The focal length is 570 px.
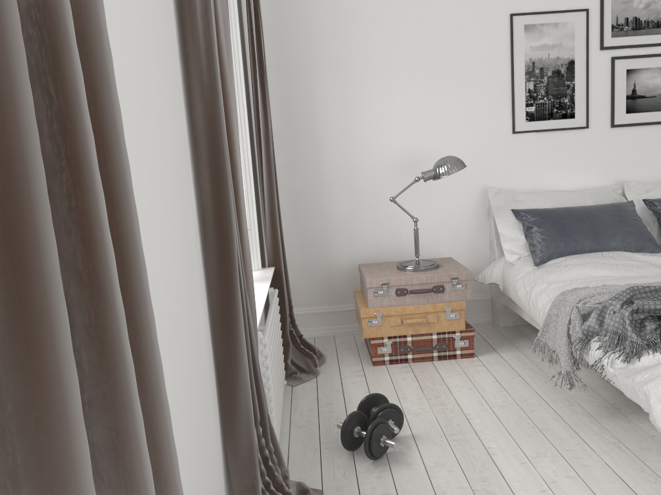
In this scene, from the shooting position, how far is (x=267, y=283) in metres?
2.96

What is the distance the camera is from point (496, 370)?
3334 millimetres

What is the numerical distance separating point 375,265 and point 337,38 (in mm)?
1571

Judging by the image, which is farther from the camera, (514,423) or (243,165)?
(243,165)

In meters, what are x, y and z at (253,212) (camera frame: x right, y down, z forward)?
(-0.45, -0.20, 3.31)

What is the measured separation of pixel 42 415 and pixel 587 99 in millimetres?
4350

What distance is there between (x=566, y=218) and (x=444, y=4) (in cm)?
167

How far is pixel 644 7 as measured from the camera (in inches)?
156

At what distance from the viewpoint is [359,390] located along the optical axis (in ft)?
10.5

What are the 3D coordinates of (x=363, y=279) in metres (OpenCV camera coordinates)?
(0.21, 0.20, 3.61)

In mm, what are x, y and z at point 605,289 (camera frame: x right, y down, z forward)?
(1322, 200, 2755)

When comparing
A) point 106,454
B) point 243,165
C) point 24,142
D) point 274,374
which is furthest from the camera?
point 243,165

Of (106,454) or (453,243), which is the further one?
(453,243)

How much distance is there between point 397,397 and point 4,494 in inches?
113

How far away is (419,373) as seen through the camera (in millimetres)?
3377

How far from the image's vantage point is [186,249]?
1.46 metres

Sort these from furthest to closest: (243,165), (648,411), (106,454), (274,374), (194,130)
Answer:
(243,165), (274,374), (648,411), (194,130), (106,454)

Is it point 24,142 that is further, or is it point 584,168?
point 584,168

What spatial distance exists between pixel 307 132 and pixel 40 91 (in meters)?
3.66

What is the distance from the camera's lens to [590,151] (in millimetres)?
4104

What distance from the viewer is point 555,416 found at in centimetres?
273

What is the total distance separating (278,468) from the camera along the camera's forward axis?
2.02 m

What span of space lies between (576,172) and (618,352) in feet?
6.85
